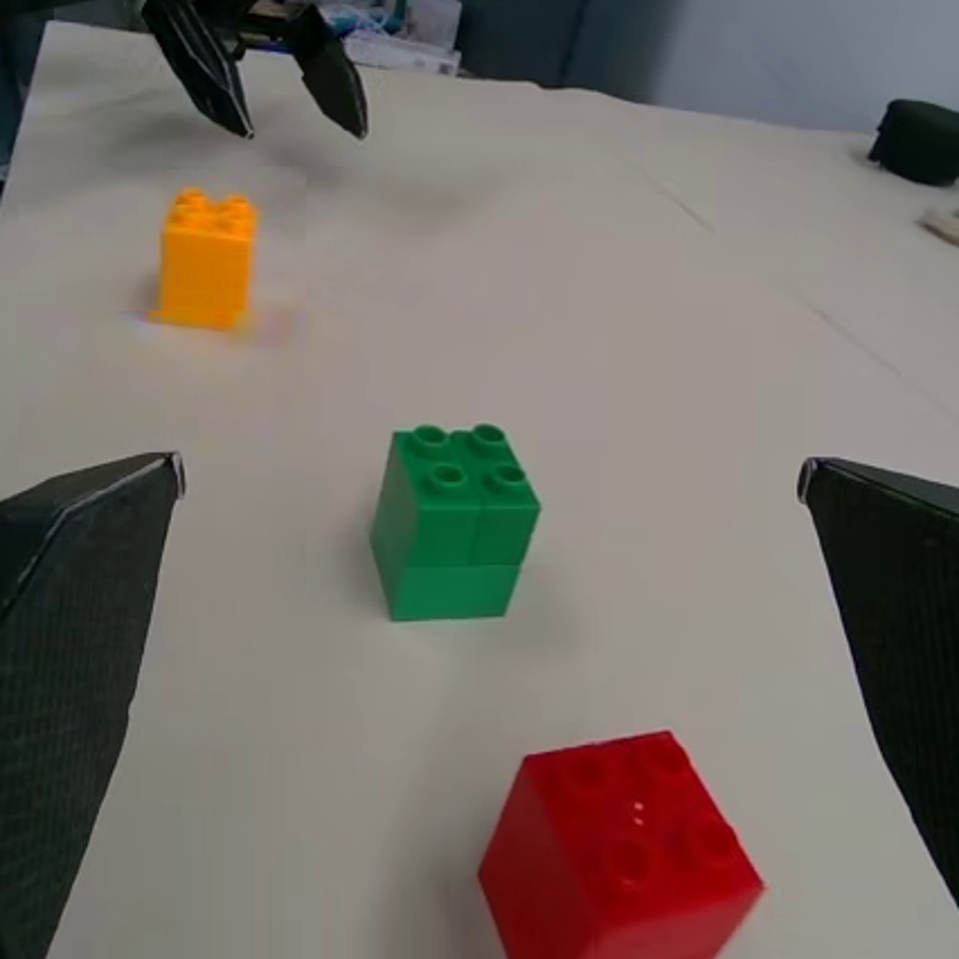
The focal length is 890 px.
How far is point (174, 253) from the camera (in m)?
0.30
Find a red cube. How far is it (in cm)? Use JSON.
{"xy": [613, 858], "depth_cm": 13.5}
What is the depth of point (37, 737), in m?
0.07
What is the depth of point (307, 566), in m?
0.23
